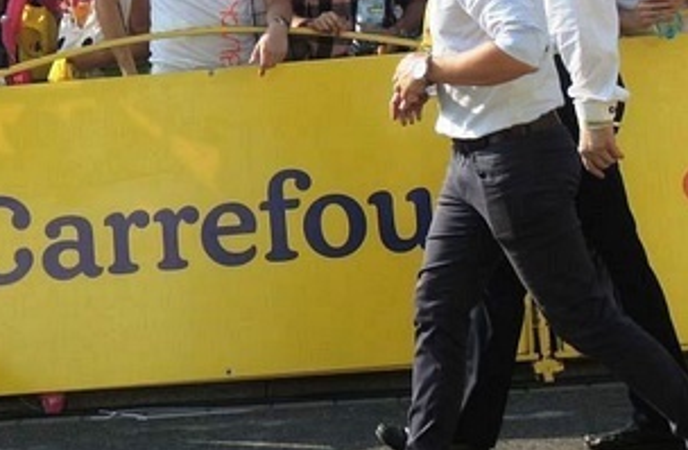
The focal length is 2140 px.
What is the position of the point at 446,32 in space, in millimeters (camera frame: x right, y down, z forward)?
(264, -495, 5474)

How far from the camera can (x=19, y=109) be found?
7524 millimetres

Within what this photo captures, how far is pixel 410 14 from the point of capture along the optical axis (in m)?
7.93

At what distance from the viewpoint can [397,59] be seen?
291 inches

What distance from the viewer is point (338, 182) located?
748cm

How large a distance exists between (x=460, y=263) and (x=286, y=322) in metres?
1.90

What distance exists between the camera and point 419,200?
7475 mm

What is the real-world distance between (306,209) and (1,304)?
1.11m

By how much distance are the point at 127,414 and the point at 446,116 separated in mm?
2364

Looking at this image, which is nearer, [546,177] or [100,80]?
[546,177]

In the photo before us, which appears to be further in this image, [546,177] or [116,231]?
[116,231]

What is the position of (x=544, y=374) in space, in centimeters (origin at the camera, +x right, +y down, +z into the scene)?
(70, 52, 747)

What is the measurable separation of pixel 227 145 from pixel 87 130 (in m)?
0.49

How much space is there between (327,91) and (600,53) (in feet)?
6.63

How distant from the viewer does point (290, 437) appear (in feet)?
22.7

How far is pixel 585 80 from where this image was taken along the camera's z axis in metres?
5.58

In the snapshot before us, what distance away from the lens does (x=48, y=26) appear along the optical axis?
912cm

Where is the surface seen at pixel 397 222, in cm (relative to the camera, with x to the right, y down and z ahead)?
(19, -1, 748)

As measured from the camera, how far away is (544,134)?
5.51 meters

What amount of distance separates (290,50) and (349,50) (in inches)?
8.8
